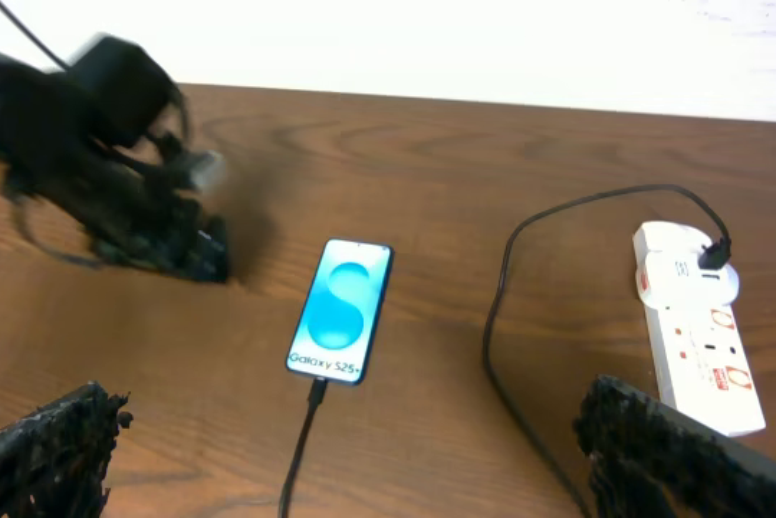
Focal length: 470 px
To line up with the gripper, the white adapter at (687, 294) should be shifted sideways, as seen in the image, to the left.
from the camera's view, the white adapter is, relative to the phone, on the right.
